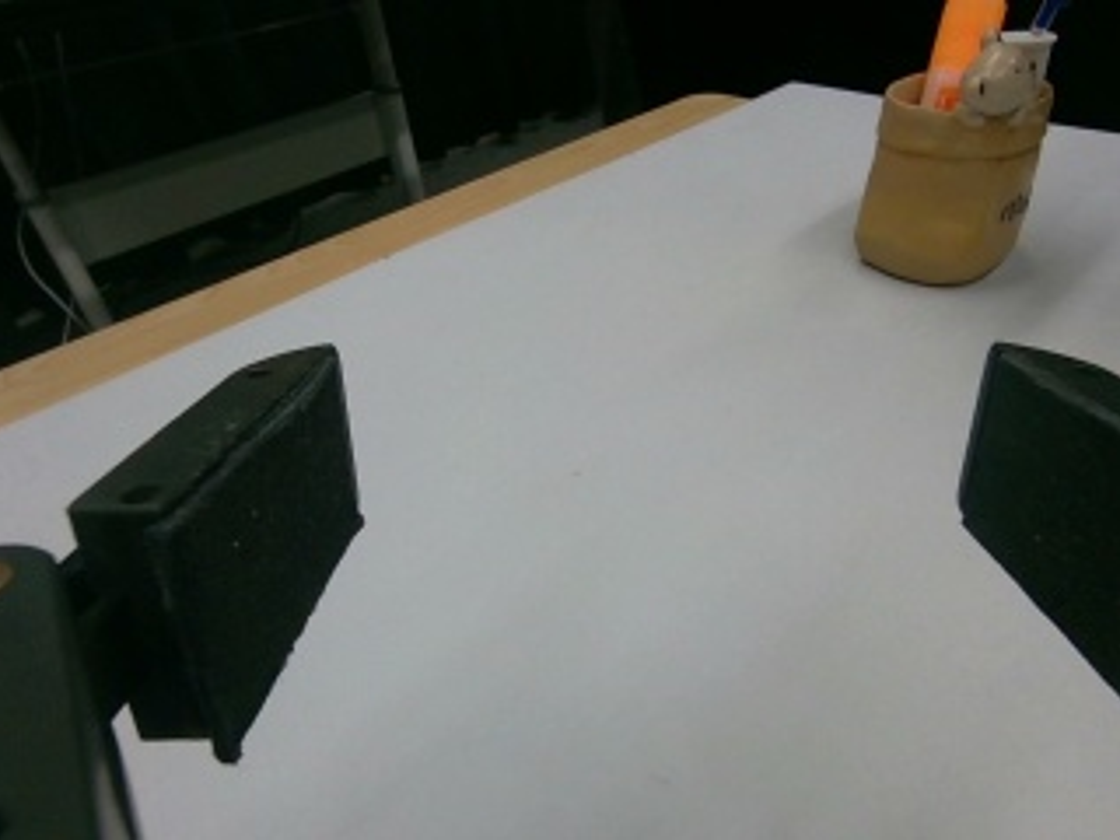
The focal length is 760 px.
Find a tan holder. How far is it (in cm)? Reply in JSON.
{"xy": [953, 169], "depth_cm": 32.6}
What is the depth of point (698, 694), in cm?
20.2
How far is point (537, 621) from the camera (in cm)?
22.5
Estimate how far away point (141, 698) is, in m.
0.07
